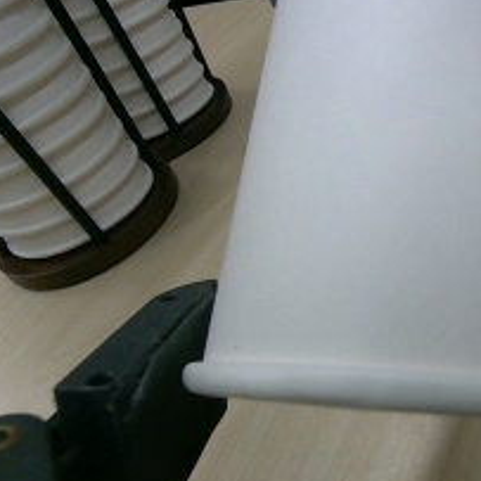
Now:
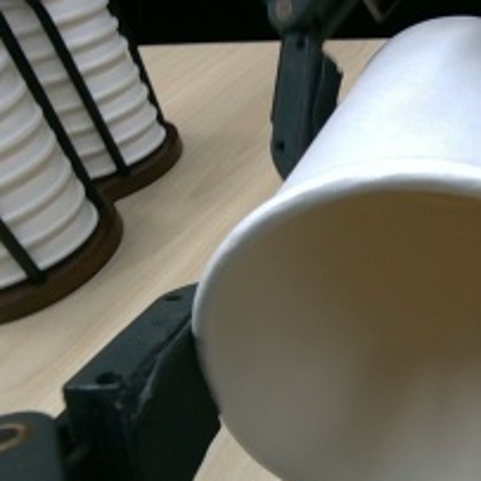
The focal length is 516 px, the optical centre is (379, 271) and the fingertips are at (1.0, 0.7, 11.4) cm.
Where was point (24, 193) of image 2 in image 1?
[79, 154]
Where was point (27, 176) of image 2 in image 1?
[80, 137]
